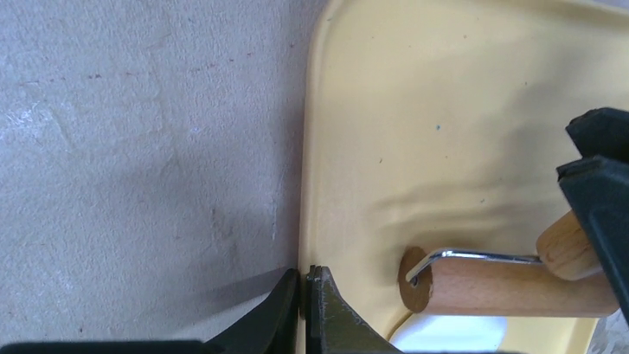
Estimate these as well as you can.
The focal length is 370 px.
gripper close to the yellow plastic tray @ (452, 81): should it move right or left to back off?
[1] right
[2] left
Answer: 2
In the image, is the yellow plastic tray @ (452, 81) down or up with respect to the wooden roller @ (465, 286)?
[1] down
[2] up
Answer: 2
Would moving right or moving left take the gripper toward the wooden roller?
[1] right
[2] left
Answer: 1
